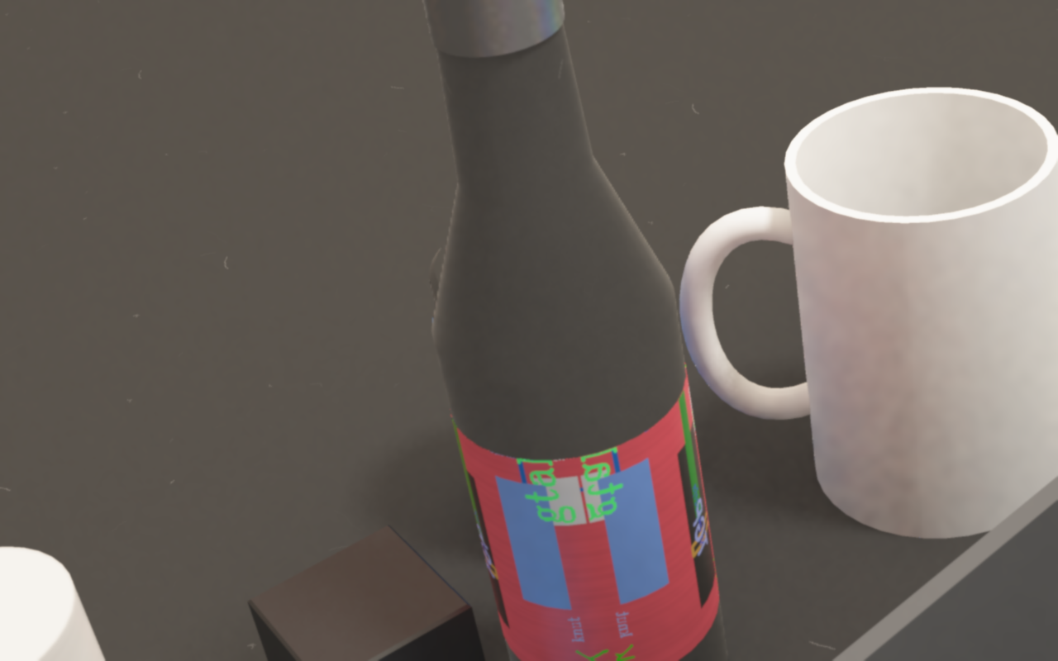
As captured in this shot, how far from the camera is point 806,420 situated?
0.612 m

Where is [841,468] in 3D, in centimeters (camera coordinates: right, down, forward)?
(9.6, 4.3, 56.0)

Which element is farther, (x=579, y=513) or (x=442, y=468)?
(x=442, y=468)

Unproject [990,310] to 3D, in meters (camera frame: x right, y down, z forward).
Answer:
(0.130, -0.006, 0.508)

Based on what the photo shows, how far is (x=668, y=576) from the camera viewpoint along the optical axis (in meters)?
0.458

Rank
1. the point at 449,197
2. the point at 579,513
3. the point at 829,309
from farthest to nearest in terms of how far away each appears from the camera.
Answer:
the point at 449,197 > the point at 829,309 > the point at 579,513

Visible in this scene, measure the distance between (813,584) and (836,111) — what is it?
5.65 inches

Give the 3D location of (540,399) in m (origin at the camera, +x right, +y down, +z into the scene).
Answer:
(0.003, 0.016, 0.420)

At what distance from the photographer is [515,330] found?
1.361ft

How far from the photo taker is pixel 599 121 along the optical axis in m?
0.814

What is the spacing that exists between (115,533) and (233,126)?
300 millimetres

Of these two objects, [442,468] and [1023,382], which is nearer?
[1023,382]

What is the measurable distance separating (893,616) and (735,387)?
214mm

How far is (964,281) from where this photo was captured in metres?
0.501

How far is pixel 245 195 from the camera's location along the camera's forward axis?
2.665 ft

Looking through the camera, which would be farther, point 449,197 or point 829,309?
point 449,197

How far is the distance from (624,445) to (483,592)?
15.2 centimetres

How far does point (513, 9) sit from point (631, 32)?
511 millimetres

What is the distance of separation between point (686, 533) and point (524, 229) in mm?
98

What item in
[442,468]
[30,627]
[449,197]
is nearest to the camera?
[30,627]

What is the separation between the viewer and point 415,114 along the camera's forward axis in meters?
0.851

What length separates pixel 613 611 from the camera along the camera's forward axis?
45.7cm

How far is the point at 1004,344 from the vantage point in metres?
0.516
